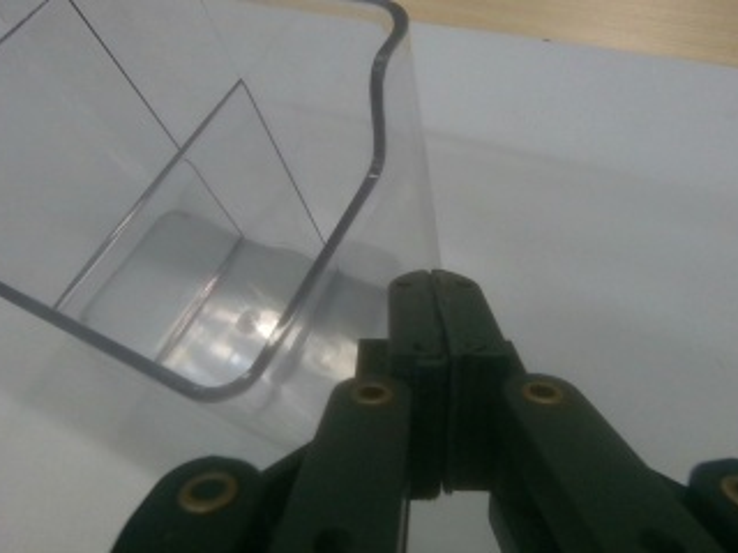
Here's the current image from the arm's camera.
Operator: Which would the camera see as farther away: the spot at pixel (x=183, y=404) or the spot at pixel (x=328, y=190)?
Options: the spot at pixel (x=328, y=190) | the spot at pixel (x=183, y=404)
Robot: the spot at pixel (x=328, y=190)
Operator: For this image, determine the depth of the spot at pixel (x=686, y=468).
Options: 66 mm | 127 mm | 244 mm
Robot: 127 mm
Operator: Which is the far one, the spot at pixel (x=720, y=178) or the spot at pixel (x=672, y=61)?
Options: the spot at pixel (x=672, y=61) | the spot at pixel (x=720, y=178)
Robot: the spot at pixel (x=672, y=61)
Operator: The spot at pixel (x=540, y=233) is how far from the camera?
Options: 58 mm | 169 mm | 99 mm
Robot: 169 mm
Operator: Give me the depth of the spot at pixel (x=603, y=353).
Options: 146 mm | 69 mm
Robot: 146 mm
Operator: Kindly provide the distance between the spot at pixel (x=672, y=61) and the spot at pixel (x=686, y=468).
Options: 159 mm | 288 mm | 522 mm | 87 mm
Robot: 159 mm
